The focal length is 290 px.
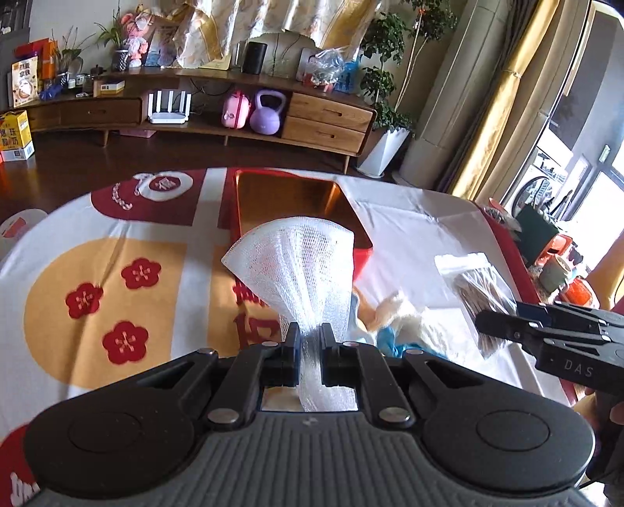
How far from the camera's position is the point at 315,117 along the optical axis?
5.044 ft

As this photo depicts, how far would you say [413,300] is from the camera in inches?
16.93

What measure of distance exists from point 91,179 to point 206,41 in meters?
1.005

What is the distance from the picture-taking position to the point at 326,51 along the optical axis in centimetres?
138.2

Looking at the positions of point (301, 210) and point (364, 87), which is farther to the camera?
point (364, 87)

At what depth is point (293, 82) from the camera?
1.547 metres

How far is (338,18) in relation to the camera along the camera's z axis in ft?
4.269

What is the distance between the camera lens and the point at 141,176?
46.9 centimetres

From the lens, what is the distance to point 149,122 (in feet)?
4.548

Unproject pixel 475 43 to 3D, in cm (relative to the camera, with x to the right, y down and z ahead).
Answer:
(102.6, -132.5, 118.8)

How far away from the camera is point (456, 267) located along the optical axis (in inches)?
8.57

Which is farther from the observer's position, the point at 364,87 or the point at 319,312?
the point at 364,87

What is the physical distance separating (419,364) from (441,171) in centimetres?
204.0

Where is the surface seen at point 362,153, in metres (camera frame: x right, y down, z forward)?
(0.339, -0.668, 1.743)

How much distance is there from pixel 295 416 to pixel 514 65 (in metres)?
2.001

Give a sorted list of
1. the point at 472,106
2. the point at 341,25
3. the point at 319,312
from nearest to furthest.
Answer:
1. the point at 319,312
2. the point at 341,25
3. the point at 472,106

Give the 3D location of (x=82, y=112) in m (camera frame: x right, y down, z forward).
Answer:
(-1.317, -0.853, 1.147)

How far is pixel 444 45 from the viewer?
1.373m

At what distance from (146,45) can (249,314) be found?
6.137ft

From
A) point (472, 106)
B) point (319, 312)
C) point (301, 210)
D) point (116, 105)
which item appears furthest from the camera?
point (472, 106)

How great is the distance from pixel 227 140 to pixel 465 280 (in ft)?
5.873

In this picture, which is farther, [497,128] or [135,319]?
[497,128]

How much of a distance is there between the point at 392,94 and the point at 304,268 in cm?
191.1
